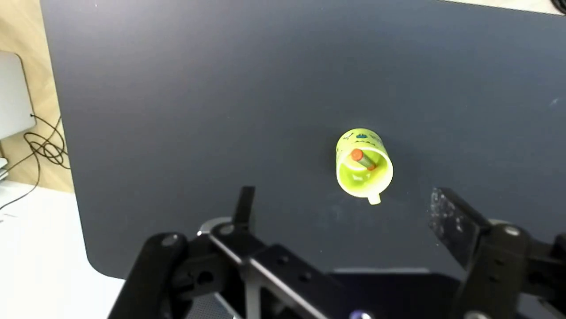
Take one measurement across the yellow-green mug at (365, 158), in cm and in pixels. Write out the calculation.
Physical size: about 11.1 cm
Edge pixels: (349, 193), (377, 135)
Size in pixels = sqrt((377 - 349)^2 + (193 - 135)^2) = 64 px
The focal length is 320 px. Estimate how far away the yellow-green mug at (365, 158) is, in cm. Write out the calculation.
Depth = focal length * physical size / size in pixels = 320 * 11.1 / 64 = 55.5 cm
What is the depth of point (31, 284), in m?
1.310
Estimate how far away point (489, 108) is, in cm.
53.9
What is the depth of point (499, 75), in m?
0.516
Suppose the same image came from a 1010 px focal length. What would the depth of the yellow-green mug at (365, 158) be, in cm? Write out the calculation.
Depth = focal length * physical size / size in pixels = 1010 * 11.1 / 64 = 175.2 cm
